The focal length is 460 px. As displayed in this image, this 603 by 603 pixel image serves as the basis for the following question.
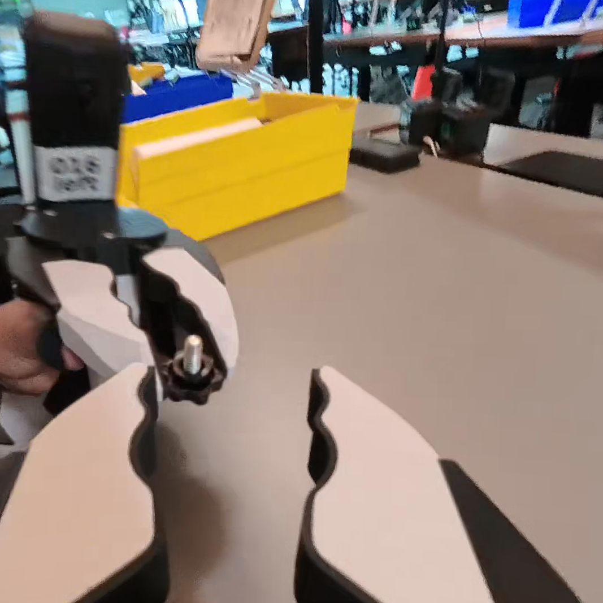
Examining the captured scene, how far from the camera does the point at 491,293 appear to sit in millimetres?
407

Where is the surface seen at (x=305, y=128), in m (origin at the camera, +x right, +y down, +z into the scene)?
(-0.005, -0.181, 0.565)

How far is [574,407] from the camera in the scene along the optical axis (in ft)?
0.937

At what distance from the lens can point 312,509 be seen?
0.076 metres

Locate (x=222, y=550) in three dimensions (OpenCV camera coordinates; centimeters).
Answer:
(-3.9, 12.3, 20.0)

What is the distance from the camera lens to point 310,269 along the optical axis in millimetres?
465

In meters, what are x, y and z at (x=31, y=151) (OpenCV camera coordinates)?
(-0.134, -0.070, 0.225)

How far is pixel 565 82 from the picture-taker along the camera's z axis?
6.800 ft

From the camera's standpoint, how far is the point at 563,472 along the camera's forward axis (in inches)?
9.55

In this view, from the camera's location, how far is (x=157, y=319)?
225 mm

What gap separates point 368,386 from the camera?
0.309 metres

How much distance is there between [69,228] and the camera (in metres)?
0.225
